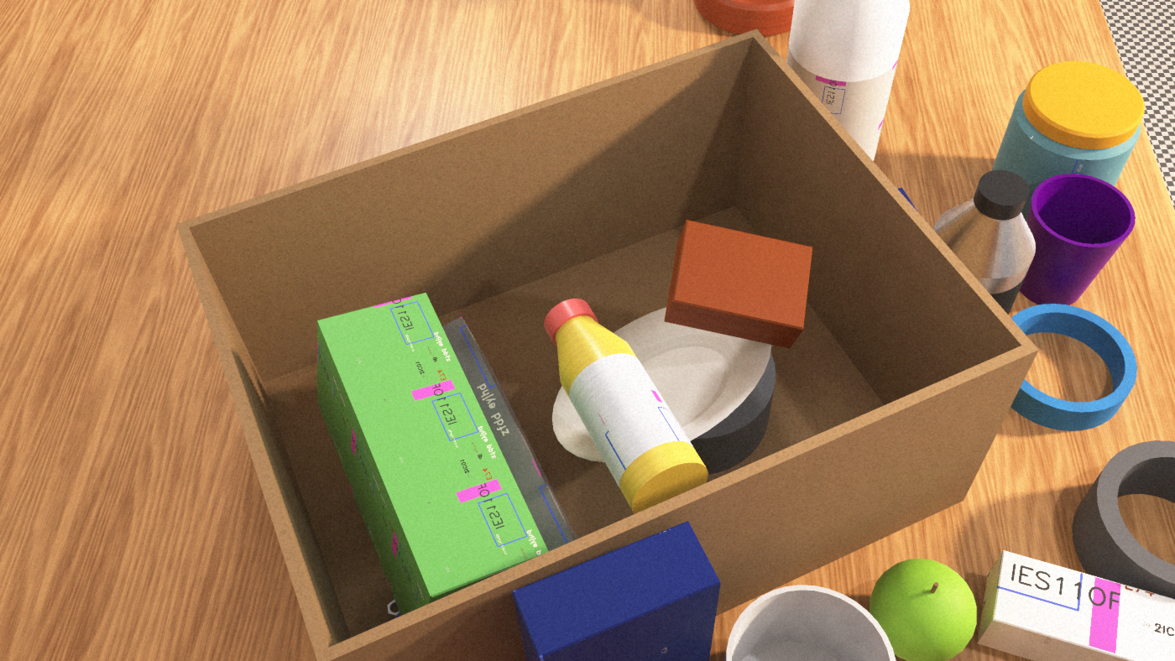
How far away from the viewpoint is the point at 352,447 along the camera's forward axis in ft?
2.03

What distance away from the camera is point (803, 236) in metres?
0.80

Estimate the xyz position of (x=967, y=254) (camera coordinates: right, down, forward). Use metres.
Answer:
(0.238, -0.048, 0.703)

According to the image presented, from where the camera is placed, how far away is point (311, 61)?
3.346 ft

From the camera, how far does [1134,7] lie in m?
2.44

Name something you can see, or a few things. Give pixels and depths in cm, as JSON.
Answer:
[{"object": "bottle", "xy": [622, 409], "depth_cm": 60.4}, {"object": "cup", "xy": [1075, 220], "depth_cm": 81.8}]

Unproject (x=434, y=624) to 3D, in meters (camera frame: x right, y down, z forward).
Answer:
(-0.072, 0.139, 0.528)

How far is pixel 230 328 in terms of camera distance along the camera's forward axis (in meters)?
0.69

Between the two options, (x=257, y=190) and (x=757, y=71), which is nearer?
(x=757, y=71)

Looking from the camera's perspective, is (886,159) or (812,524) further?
(886,159)

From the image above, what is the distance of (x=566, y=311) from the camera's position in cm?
66.2

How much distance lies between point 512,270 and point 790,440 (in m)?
0.24

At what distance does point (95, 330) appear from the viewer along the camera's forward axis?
84.2cm

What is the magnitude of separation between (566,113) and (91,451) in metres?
0.40

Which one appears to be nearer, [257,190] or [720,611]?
[720,611]

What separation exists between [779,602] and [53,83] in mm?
801

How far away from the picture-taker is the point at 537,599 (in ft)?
1.71

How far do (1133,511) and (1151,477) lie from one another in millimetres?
26
